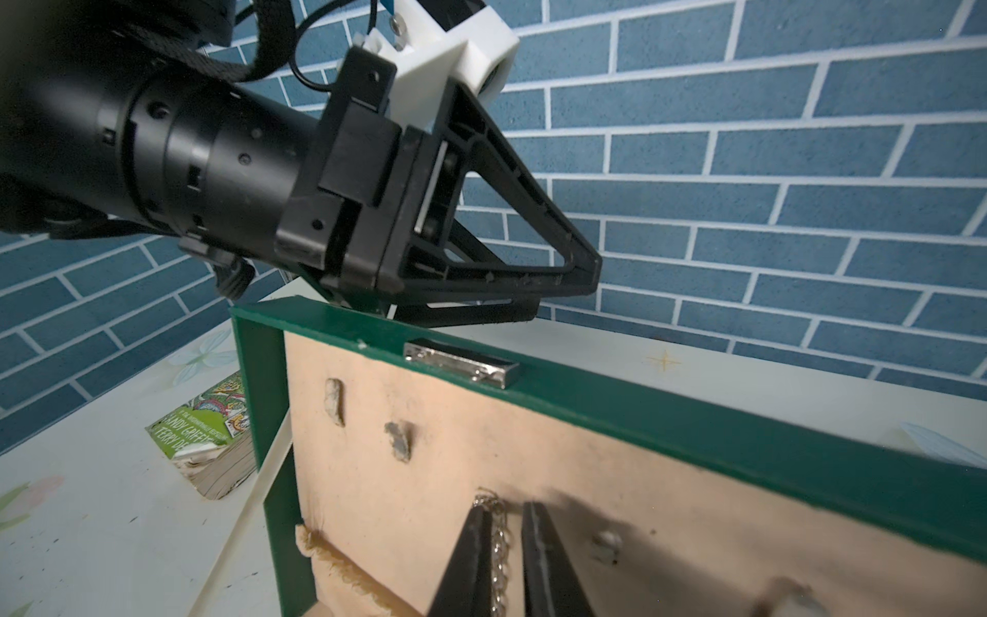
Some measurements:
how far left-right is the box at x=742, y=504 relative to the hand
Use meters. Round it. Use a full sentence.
For the fingers to line up with the box at x=742, y=504, the hand should shift 0.06 m to the right.
